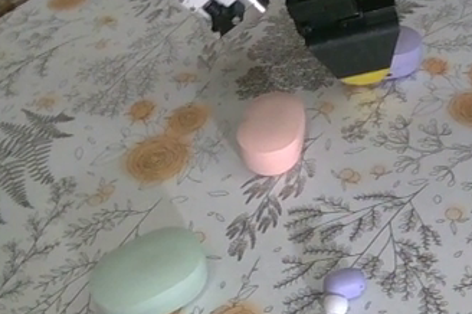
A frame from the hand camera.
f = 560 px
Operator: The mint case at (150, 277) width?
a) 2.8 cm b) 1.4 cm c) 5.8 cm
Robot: c) 5.8 cm
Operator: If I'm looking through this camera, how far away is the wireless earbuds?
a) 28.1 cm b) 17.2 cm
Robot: a) 28.1 cm
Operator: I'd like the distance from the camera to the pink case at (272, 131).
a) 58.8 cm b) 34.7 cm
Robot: b) 34.7 cm
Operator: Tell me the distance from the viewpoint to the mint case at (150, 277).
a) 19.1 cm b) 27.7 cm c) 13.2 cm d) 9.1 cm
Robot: b) 27.7 cm
